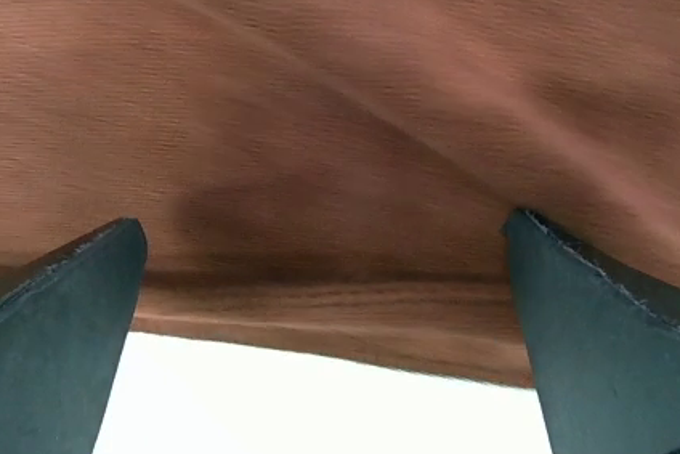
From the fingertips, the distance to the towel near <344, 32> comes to 46 mm.
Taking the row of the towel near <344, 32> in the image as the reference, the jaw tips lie below it.
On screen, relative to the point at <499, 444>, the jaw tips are higher.
